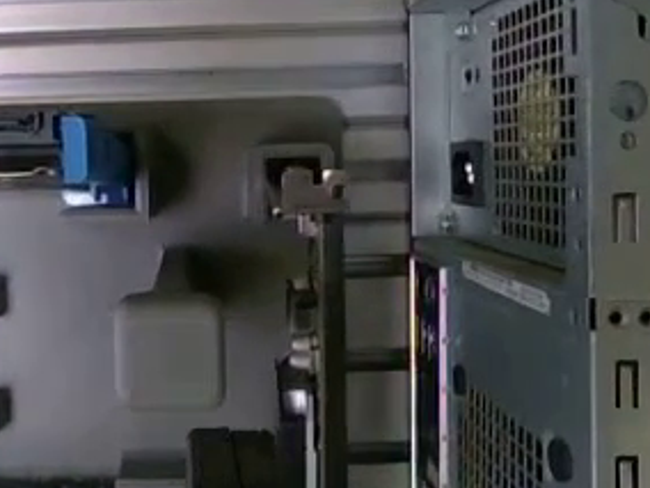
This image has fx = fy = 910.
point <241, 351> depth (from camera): 37.4 cm.
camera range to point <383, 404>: 39.3 cm.
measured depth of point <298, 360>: 31.4 cm.
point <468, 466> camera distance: 32.1 cm.
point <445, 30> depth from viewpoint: 37.1 cm.
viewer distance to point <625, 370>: 22.2 cm.
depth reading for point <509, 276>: 27.0 cm.
